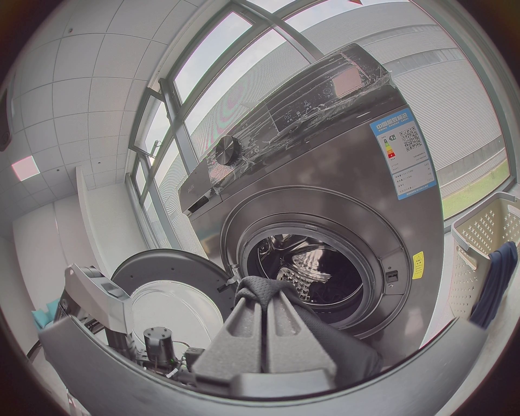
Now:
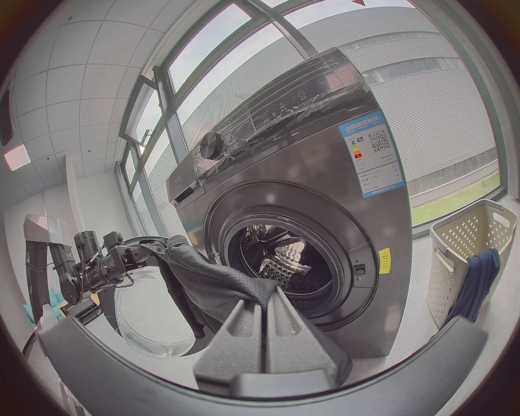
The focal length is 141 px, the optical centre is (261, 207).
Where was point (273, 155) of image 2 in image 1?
[299, 158]
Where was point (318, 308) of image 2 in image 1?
[346, 319]
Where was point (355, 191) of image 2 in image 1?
[389, 193]
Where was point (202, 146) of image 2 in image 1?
[217, 152]
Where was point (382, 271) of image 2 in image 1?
[415, 276]
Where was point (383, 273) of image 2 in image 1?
[416, 278]
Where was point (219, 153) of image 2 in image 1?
[237, 158]
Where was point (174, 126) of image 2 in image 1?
[182, 136]
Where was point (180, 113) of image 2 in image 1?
[188, 123]
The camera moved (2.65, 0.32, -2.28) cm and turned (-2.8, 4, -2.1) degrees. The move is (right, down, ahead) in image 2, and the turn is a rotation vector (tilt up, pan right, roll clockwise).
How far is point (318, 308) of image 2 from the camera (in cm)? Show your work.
Match in image 1: (346, 319)
Lens distortion: too large to triangulate
Estimated depth ≈ 28.8 cm
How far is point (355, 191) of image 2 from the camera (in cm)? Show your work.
Match in image 1: (389, 193)
Lens distortion: too large to triangulate
Estimated depth ≈ 18.2 cm
